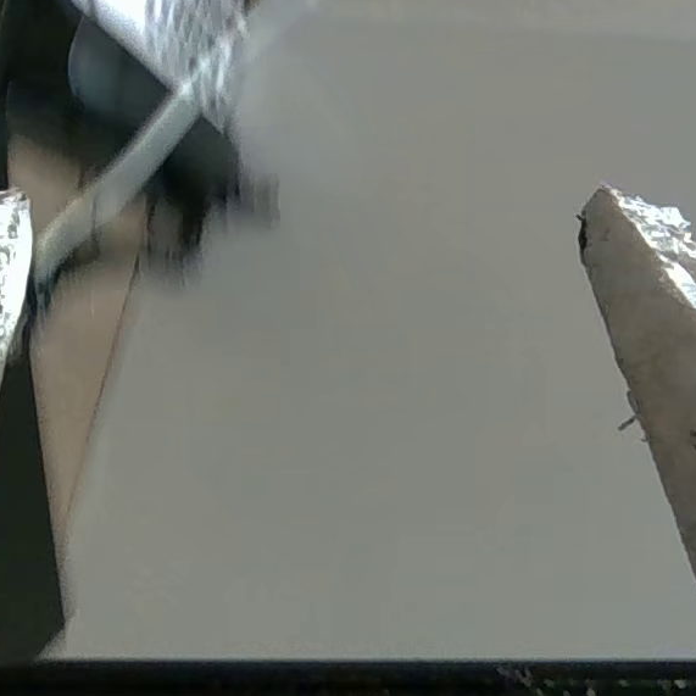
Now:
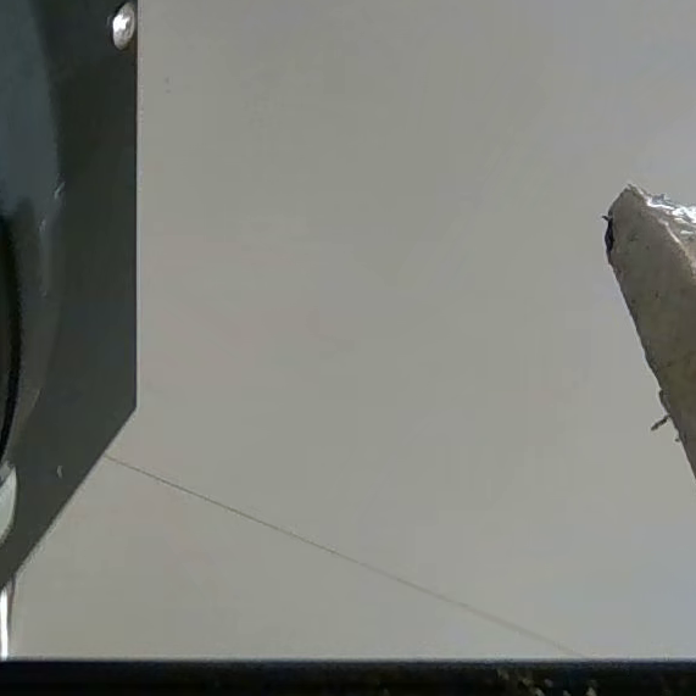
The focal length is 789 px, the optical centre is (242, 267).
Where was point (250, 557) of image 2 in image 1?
out of view
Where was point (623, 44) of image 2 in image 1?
[550, 377]
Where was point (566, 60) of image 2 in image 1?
[505, 388]
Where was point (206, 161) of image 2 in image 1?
[211, 462]
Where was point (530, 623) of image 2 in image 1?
out of view
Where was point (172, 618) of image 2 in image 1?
out of view
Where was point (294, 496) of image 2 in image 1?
out of view
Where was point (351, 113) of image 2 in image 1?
[332, 426]
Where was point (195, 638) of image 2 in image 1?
out of view
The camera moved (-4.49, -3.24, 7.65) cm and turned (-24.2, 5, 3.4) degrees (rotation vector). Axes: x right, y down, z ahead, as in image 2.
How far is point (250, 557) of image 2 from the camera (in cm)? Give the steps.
In image 1: out of view, so can't triangulate
Depth ≈ 48.2 cm
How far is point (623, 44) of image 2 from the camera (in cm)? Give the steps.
In image 1: (550, 377)
Lens distortion: small
With the camera's turn undone = (550, 377) rotated by (24.2, -5, -3.4) degrees = (478, 22)
Disparity in x = 478 - 623 = -145 px
Pixels from centre = 478 - 242 = 236 px
Depth = (focal length * move right - pixels from centre * move ahead) / disparity = (789 * (-4.49) - 236 * 7.65) / (-145) = (-3542.61 - 1805.4) / (-145) = -5348.01 / (-145) = 36.9 cm
